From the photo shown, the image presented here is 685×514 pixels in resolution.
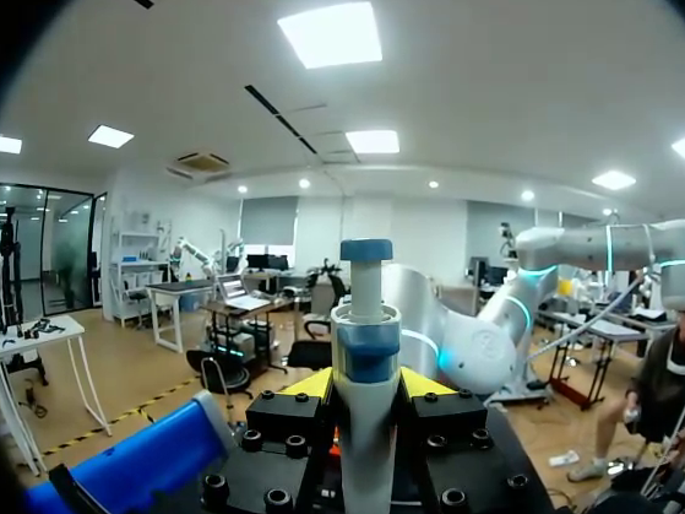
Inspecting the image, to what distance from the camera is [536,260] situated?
0.47m

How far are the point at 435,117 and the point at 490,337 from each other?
261.1 centimetres

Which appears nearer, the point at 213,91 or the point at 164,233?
the point at 213,91

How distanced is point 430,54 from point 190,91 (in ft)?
6.64

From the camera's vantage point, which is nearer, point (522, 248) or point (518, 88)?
point (522, 248)

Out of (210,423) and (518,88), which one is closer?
(210,423)

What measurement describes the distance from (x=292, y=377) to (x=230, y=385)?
1.20 meters

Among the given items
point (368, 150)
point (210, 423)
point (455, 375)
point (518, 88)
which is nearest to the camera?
point (210, 423)

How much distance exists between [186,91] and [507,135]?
3288 mm

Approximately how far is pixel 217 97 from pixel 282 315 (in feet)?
12.30

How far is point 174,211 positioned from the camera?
14.104 ft

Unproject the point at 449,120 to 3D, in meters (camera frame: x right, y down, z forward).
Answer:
(1.066, -1.433, 2.269)

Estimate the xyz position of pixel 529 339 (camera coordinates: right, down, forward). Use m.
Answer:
(1.732, 0.749, 1.871)

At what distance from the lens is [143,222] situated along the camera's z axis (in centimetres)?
357.8

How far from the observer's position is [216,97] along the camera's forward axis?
191.0 cm

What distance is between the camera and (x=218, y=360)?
42.91 inches

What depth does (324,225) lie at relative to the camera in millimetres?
5617

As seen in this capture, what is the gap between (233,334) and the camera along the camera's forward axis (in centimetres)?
250.2

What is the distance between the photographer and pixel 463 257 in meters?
4.98

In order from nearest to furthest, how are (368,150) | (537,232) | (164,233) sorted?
1. (537,232)
2. (368,150)
3. (164,233)

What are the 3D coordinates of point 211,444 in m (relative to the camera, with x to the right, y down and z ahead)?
(-0.150, 0.199, 0.202)

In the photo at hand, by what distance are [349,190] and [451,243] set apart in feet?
7.76

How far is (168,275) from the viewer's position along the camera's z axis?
4132 millimetres
